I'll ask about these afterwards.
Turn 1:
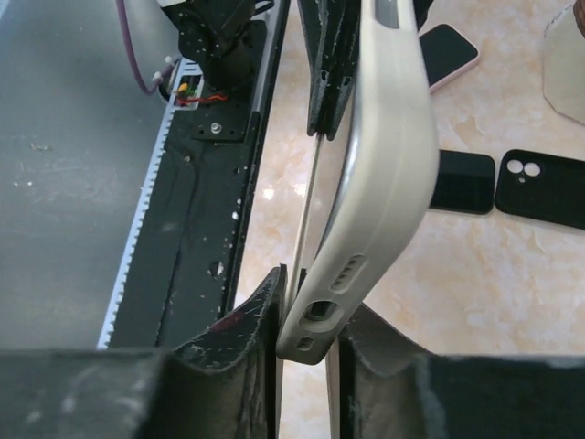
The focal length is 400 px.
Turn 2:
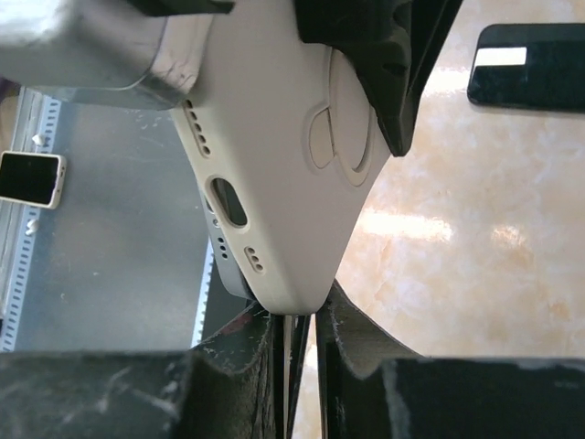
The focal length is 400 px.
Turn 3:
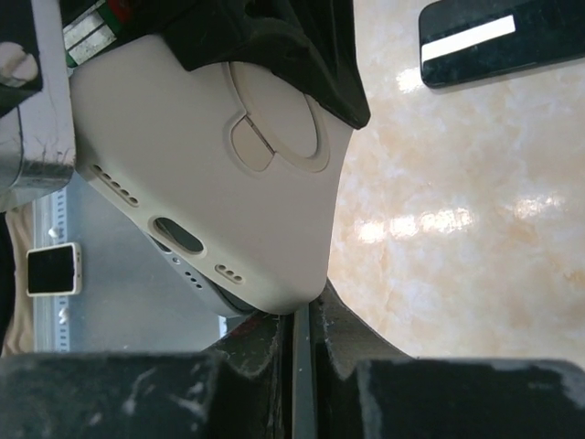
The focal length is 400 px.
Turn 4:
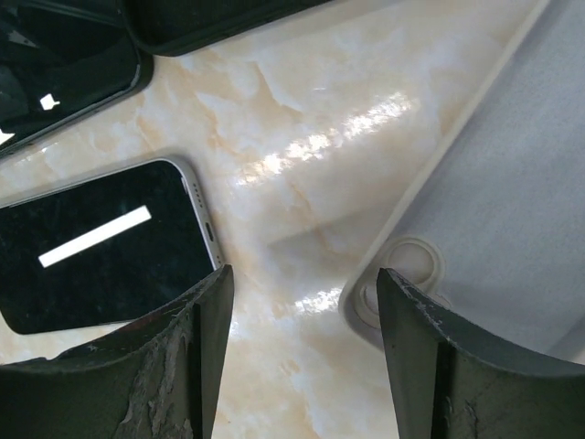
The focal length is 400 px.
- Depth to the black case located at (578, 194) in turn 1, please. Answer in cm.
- 39.5 centimetres
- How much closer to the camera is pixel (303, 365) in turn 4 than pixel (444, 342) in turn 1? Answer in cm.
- 19.7 centimetres
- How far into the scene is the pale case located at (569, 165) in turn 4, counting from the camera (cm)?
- 11.8 centimetres
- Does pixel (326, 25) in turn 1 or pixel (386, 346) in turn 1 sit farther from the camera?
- Pixel (326, 25) in turn 1
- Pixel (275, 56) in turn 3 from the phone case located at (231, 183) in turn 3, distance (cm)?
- 4.9 centimetres
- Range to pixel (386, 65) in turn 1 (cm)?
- 6.0 centimetres
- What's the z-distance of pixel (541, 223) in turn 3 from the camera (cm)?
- 27.7 centimetres
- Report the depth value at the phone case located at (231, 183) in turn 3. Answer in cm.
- 10.6 centimetres
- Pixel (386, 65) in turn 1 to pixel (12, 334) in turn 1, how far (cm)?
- 53.3 centimetres
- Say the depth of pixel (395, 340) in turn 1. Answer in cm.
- 8.1 centimetres
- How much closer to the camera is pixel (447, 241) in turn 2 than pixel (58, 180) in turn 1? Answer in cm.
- 18.6 centimetres
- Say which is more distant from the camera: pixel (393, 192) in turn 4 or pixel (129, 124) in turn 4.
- Pixel (129, 124) in turn 4
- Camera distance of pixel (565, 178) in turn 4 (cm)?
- 11.9 centimetres
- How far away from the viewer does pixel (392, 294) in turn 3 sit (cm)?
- 34.2 centimetres
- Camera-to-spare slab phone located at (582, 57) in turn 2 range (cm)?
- 29.8 centimetres
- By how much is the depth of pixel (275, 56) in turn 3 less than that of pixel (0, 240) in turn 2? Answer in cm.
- 54.9 centimetres
